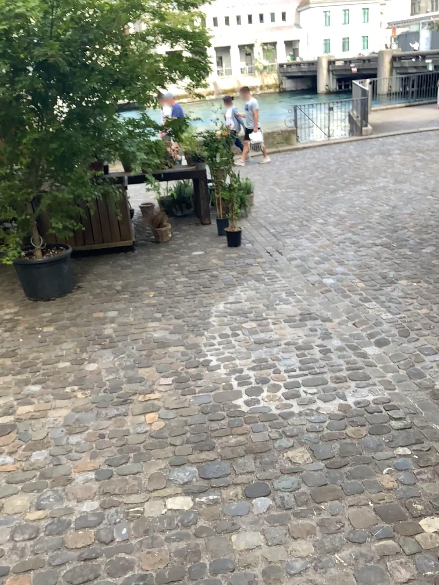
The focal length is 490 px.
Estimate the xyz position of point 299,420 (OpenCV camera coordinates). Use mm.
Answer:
(416, 690, 2510)

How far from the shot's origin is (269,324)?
3.63 meters

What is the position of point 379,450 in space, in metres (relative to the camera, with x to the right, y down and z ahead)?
(0.74, 0.76, 2.26)

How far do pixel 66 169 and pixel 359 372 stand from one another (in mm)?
2893

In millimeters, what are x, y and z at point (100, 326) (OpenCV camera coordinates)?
(-916, 316, 3799)

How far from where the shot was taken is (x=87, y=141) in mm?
3934

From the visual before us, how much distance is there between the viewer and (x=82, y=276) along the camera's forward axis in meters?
4.99

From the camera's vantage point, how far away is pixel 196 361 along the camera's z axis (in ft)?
10.5

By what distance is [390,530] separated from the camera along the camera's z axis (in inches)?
72.4

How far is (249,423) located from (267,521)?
65cm

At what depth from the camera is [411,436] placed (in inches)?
92.0

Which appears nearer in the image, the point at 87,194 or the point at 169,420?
the point at 169,420

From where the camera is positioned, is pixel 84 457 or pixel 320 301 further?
pixel 320 301

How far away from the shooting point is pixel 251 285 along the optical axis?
443 cm

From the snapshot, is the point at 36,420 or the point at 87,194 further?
the point at 87,194

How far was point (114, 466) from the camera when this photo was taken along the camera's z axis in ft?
7.41

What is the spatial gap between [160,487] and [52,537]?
46cm

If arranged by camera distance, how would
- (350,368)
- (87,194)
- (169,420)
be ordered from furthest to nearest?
(87,194) > (350,368) > (169,420)

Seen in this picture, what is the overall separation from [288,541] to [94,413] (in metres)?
1.31

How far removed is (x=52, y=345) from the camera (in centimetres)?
355

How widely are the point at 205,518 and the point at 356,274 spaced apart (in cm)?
302

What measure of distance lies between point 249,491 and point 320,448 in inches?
17.0

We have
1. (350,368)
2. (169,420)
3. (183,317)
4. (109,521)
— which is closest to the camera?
(109,521)
